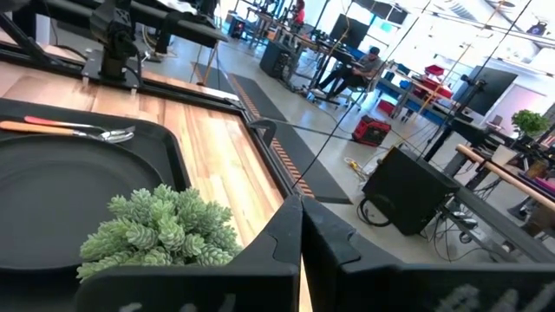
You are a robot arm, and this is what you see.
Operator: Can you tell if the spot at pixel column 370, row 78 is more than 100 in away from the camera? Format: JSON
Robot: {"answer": true}
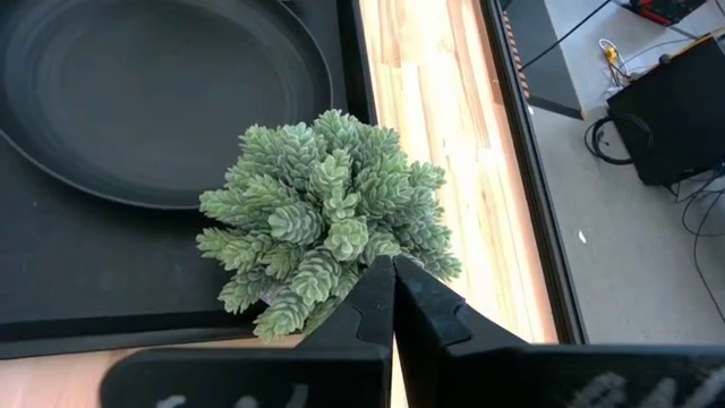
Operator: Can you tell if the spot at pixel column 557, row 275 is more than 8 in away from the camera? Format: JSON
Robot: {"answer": true}
